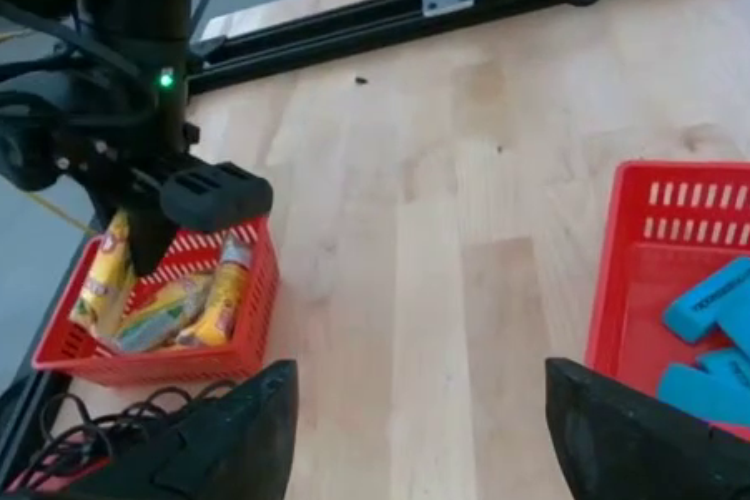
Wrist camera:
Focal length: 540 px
- How far off is the basket located at (700, 213) from the hand's fingertips in cm?
- 27.1 cm.
